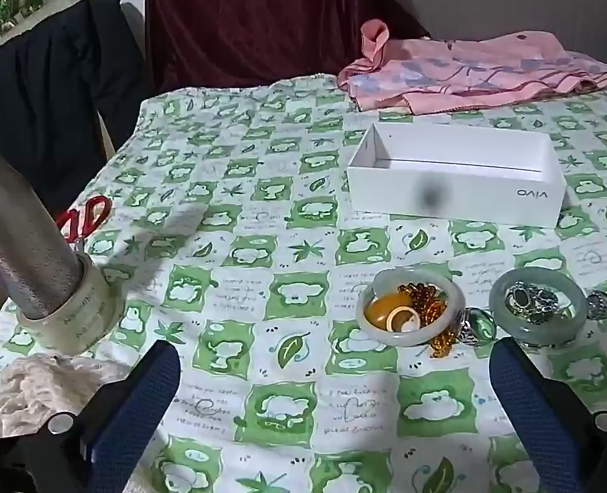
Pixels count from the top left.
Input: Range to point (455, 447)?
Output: Roughly 17.2 centimetres from the viewpoint.
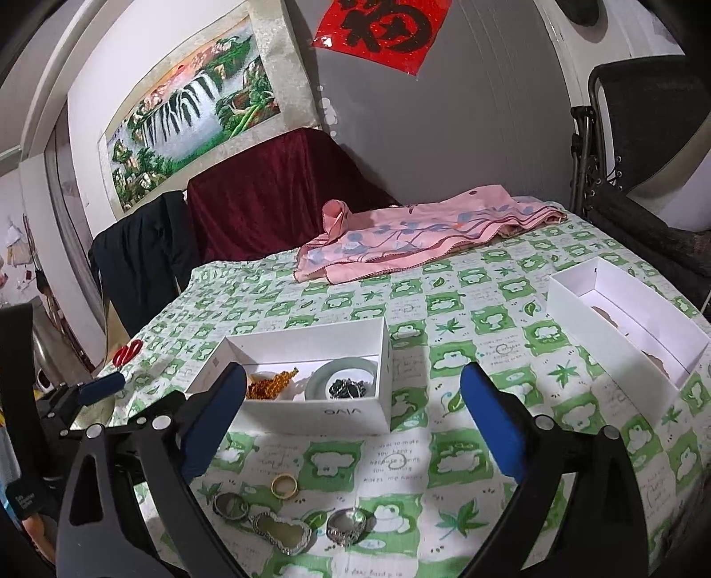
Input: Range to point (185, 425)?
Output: Roughly 6.3 centimetres from the viewpoint.
